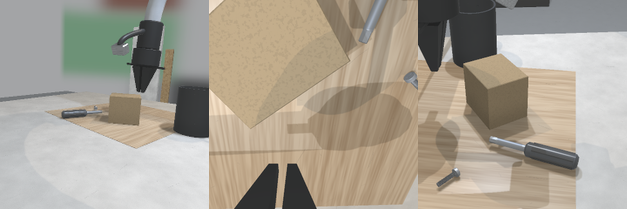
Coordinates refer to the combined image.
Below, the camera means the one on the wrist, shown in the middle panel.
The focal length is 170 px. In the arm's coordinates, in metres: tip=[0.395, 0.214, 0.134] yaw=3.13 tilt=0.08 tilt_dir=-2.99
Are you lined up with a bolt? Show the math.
Bolt: at (414, 82)
Going straight down, the gripper lands at: (283, 120)
Offset right in the image ≈ 0.139 m
Offset up in the image ≈ 0.043 m
Image right, in the arm's axes = (cos(yaw), sin(yaw)) = (cos(3.13), sin(3.13)) = (-1.000, 0.012)
Image up, in the arm's axes = (-sin(yaw), cos(yaw)) = (-0.012, -1.000)
Move = offset right × image right + offset up × image up = 0.139 × (-1.000, 0.012) + 0.043 × (-0.012, -1.000) = (-0.140, -0.041) m
Target = tip + move = (0.395, 0.214) + (-0.140, -0.041) = (0.255, 0.173) m
Length of the move = √((-0.140)² + (-0.041)²) = 0.146 m
Lined up (within 0.02 m)? 0.146 ≥ 0.02, so no
